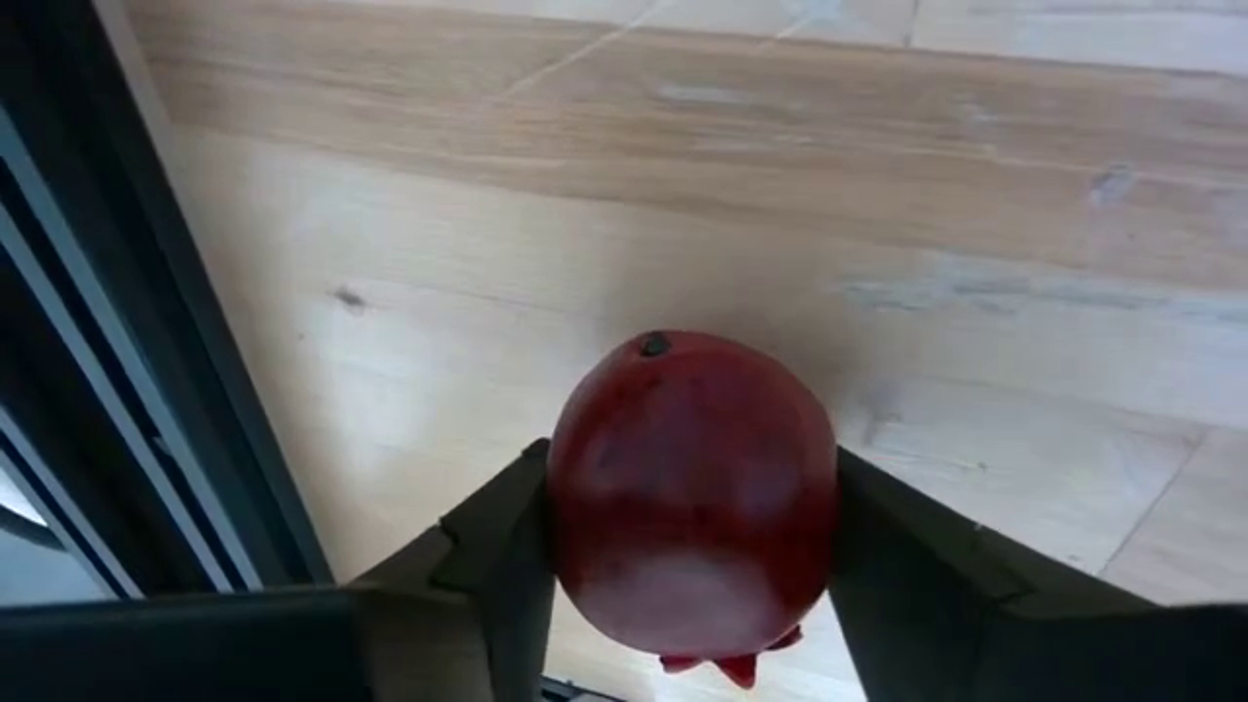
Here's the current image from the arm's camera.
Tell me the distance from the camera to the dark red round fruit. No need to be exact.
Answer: Relative to the camera, the dark red round fruit sits at a depth of 8 cm.
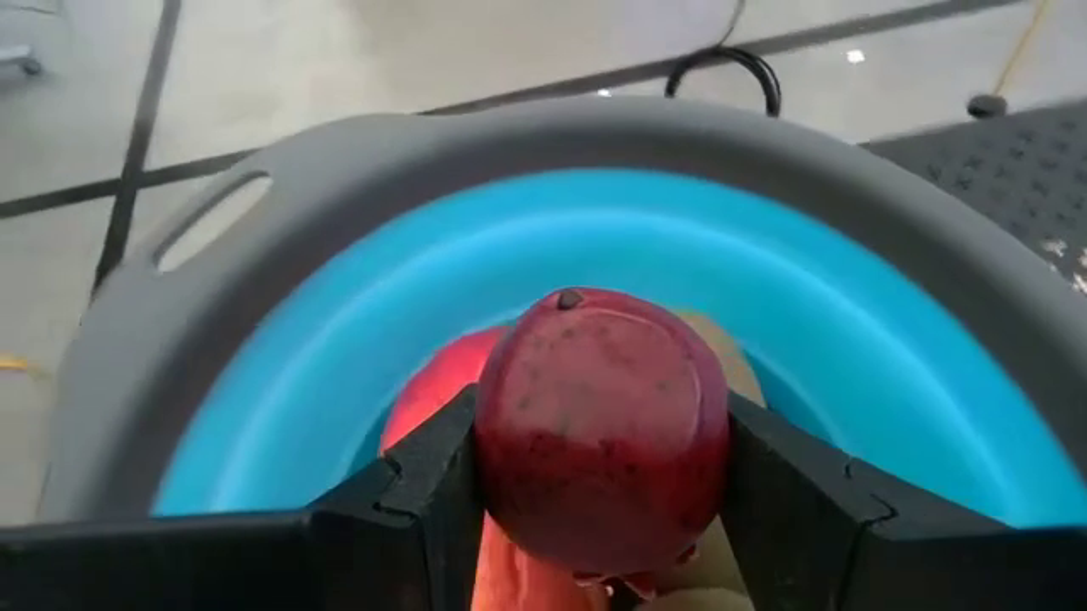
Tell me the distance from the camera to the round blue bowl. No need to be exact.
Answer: Relative to the camera, the round blue bowl sits at a depth of 13 cm.
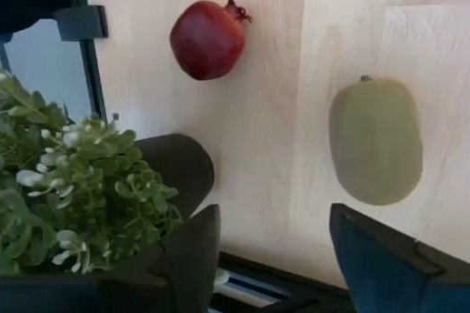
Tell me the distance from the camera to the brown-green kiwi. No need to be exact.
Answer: Relative to the camera, the brown-green kiwi sits at a depth of 15 cm.
